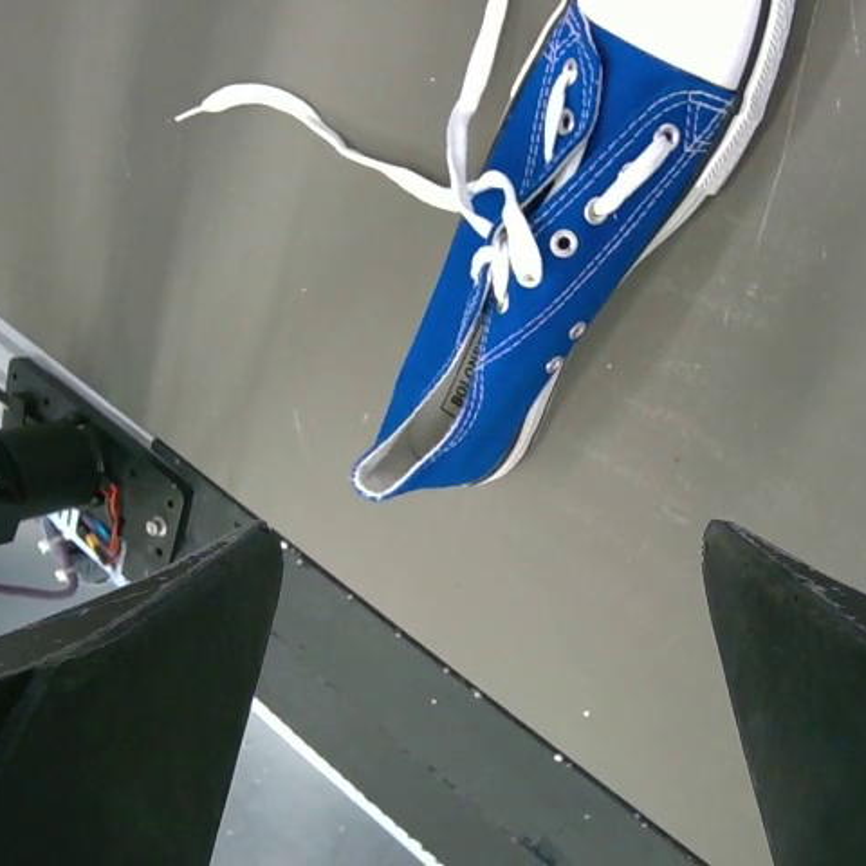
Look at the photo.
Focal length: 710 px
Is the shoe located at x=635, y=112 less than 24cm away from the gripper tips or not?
Yep.
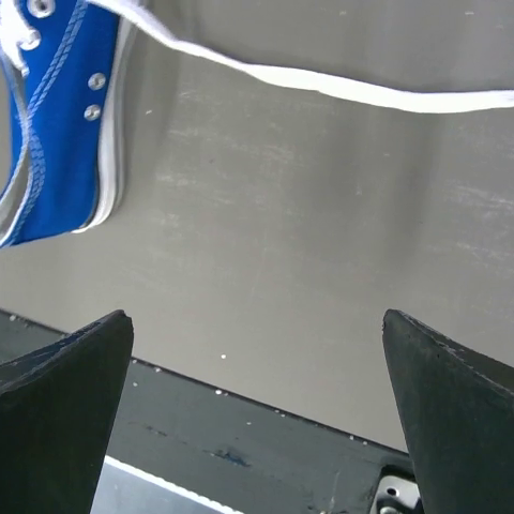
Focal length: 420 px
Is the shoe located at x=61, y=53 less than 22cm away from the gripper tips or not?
Yep.
